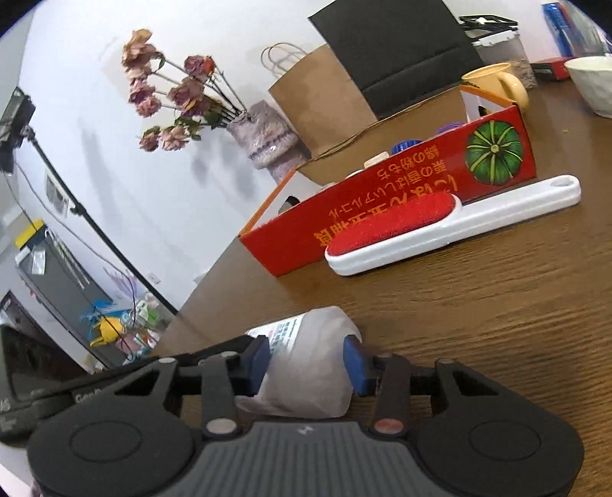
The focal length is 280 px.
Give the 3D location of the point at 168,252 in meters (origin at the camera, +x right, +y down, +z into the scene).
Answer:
(-0.698, -0.118, 1.309)

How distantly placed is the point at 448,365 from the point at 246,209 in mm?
936

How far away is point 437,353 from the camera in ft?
0.480

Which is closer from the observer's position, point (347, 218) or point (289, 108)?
point (347, 218)

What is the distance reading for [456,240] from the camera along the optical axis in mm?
192

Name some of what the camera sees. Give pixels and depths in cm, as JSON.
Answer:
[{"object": "brush", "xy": [421, 229], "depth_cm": 19.9}, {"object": "yellow mug", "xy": [497, 84], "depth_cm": 26.5}]

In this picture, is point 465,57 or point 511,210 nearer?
point 511,210

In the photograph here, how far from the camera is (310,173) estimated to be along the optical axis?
1.582 ft

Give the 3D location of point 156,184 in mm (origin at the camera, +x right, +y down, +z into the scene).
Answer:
(-614, -373, 1004)

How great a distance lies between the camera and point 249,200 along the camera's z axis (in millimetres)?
916

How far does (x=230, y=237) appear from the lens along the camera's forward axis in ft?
3.541

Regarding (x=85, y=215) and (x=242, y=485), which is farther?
(x=85, y=215)

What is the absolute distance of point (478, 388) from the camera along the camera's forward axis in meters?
0.070

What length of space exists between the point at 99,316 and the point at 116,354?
530mm

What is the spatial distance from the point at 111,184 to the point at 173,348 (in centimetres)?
116.5

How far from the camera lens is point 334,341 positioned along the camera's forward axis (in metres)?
0.139

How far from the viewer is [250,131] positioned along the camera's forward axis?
0.601 metres

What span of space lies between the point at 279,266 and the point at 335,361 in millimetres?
219
